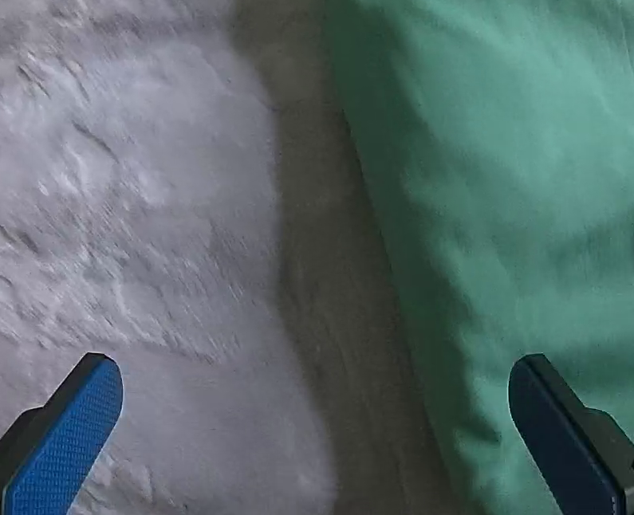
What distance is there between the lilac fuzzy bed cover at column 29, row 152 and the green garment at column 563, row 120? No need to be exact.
My estimate is 22 cm.
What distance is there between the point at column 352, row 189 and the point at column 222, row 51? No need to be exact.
My estimate is 9 cm.
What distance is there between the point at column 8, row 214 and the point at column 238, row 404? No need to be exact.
My estimate is 13 cm.
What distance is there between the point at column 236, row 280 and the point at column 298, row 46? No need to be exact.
My estimate is 11 cm.
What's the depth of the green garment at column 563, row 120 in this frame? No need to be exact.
15 cm.
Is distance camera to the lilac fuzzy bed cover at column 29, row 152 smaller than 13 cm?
No
